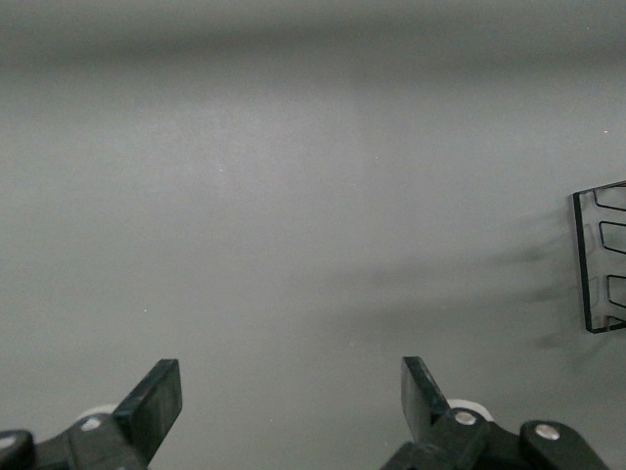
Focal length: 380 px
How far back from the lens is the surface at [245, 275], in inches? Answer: 22.8 in.
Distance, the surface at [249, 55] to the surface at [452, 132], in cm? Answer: 31.5 cm.
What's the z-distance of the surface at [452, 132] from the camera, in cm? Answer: 55.6 cm.
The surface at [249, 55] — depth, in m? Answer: 0.540 m.
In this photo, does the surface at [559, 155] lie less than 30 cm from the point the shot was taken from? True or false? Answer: False.
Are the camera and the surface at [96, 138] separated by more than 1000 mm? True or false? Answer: False.
